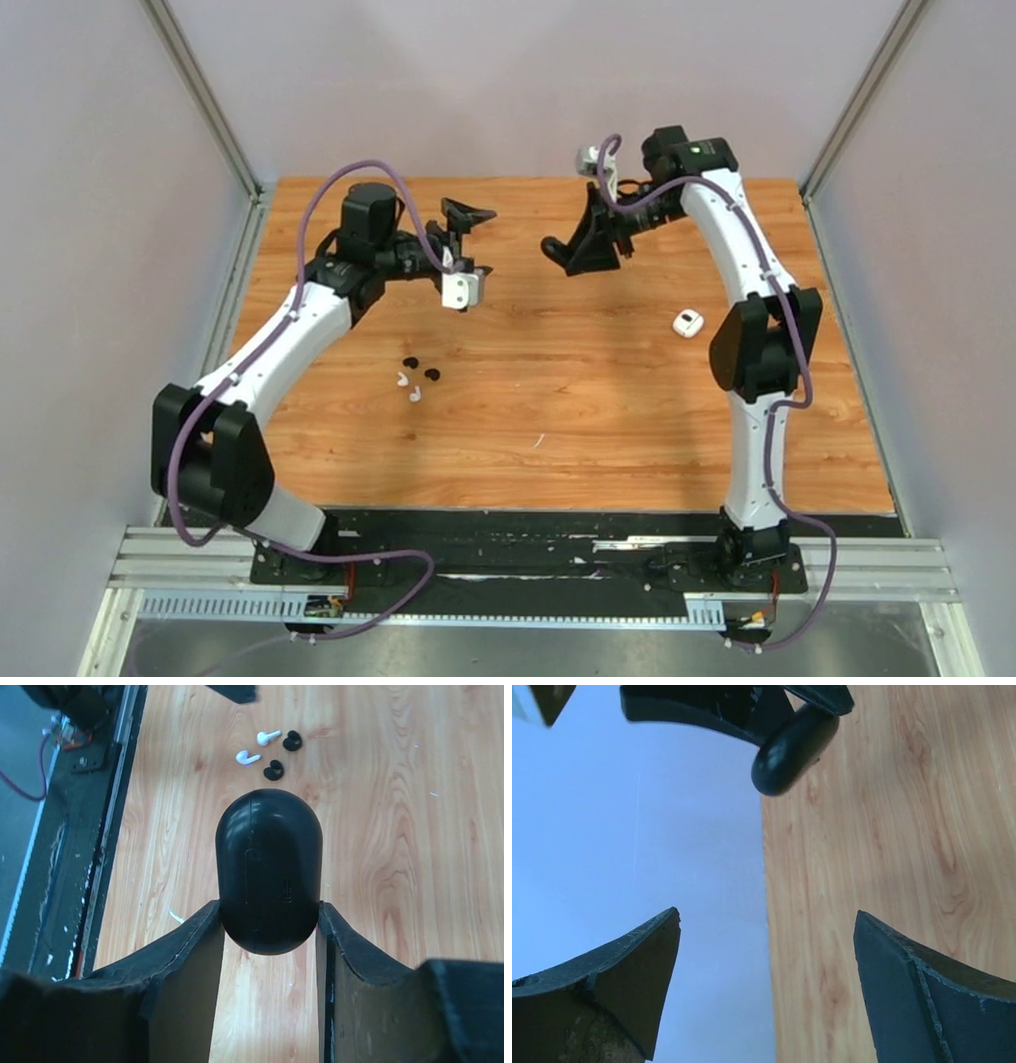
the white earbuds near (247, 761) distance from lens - 44.3 cm
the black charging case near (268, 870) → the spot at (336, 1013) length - 5.3 cm
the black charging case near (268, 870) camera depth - 11.9 cm
